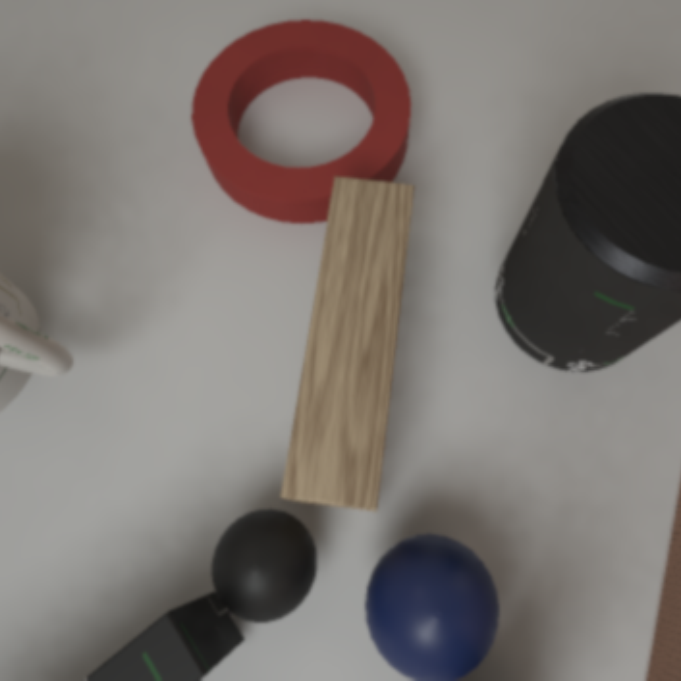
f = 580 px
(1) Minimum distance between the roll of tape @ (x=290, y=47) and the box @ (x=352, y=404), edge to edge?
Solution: Around 0.5 centimeters.
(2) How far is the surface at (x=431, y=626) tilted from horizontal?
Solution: Around 10 degrees.
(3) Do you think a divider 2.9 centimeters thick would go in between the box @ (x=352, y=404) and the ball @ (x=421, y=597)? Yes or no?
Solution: No.
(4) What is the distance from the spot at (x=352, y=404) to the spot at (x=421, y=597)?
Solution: Around 7.1 centimeters.
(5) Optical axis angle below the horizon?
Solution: Around 73 degrees.
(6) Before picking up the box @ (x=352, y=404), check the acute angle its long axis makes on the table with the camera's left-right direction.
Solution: Around 82 degrees.
